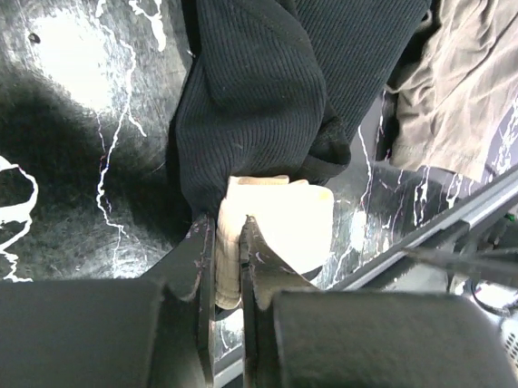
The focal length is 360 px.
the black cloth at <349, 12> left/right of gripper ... Right.
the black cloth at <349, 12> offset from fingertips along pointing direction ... 71 mm.
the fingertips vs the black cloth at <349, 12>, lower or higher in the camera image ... Lower.
